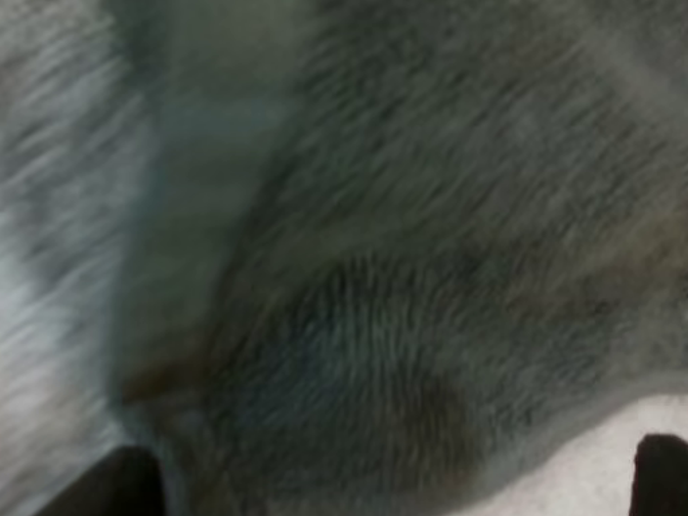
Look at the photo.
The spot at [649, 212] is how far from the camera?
19.3 cm
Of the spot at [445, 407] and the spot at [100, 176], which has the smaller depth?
the spot at [100, 176]
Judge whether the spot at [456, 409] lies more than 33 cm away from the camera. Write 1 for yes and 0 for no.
0
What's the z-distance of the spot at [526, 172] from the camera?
16.3 cm
